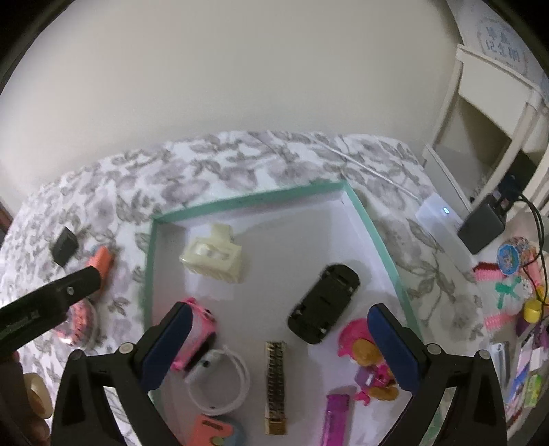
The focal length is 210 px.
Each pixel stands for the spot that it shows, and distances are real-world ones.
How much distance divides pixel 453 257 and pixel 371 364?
0.199 meters

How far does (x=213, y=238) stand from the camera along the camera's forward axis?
0.204 m

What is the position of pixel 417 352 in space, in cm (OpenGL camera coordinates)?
(5.4, -4.3, -6.1)

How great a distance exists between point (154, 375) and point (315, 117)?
42.9cm

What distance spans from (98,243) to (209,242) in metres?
0.205

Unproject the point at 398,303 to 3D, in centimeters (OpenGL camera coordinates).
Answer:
(11.7, -6.0, -17.7)

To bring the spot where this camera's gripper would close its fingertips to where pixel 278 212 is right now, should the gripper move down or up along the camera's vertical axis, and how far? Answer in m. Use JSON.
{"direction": "up", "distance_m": 0.072}

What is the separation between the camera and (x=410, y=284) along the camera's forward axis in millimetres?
202

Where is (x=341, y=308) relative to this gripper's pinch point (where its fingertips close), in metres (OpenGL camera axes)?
(0.051, -0.019, -0.035)

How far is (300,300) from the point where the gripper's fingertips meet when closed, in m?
0.071

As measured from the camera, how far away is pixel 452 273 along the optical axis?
207 mm

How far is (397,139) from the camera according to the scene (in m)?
0.377

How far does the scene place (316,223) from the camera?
0.797 feet

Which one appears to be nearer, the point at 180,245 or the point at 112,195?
the point at 180,245

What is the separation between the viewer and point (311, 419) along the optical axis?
0.438 ft

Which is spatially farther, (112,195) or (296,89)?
(296,89)

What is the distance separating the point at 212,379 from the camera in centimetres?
15.3

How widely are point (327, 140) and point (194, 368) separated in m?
0.388

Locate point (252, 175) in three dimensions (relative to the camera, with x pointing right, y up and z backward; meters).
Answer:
(-0.038, 0.096, -0.292)

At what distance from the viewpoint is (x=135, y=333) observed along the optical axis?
172 mm

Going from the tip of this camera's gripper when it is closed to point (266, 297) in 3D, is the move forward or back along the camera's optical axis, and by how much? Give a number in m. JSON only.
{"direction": "forward", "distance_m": 0.067}

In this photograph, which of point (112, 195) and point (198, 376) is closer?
point (198, 376)

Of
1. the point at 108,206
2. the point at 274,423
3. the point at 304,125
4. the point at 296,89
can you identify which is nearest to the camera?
the point at 274,423

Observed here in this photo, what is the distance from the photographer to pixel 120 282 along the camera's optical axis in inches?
7.95

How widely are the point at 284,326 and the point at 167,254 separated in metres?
0.152

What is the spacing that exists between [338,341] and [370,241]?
0.113 metres

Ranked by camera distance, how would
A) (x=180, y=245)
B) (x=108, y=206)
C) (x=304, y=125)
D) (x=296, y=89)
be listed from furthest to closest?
(x=304, y=125) > (x=296, y=89) > (x=108, y=206) > (x=180, y=245)
